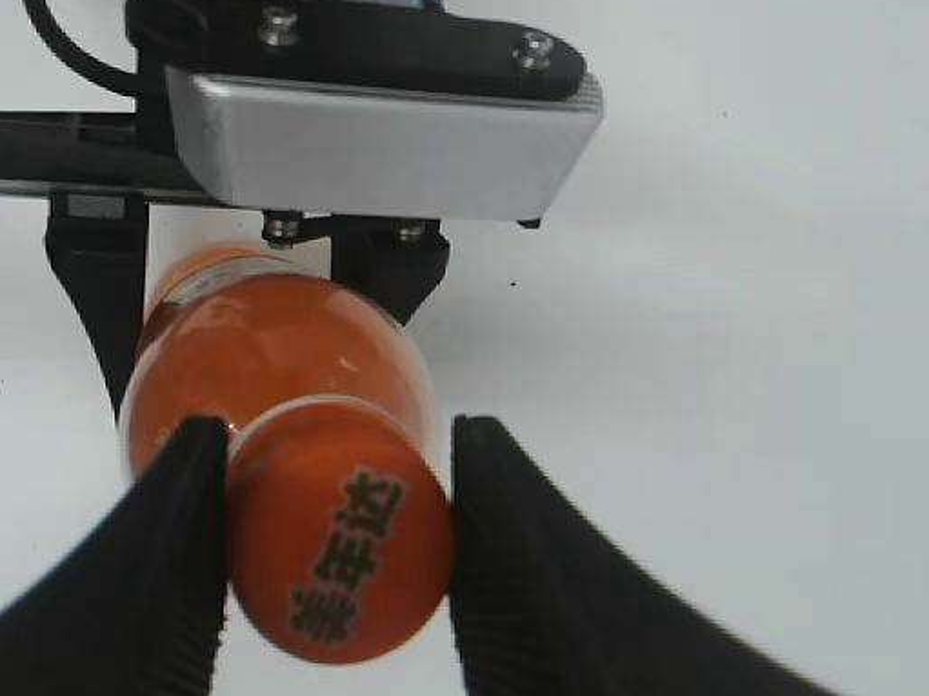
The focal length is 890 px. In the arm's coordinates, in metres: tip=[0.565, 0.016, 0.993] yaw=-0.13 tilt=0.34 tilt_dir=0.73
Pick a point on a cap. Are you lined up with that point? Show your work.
Cap: at (342, 546)
Going straight down, the gripper lands at: (343, 491)
Error right in the picture ≈ -0.002 m
Error up in the picture ≈ -0.004 m
Picture right, in the arm's axes = (cos(yaw), sin(yaw)) = (cos(-0.13), sin(-0.13)) = (0.992, -0.130)
Picture up, in the arm's axes = (-sin(yaw), cos(yaw)) = (0.130, 0.992)
Move = error right × picture right + error up × picture up = -0.002 × (0.992, -0.130) + (-0.004) × (0.130, 0.992) = (-0.003, -0.004) m
Goal = tip + move = (0.565, 0.016) + (-0.003, -0.004) = (0.562, 0.012) m
Distance to move = √((-0.003)² + (-0.004)²) = 0.005 m
Lined up (within 0.02 m)? 0.005 < 0.02, so yes
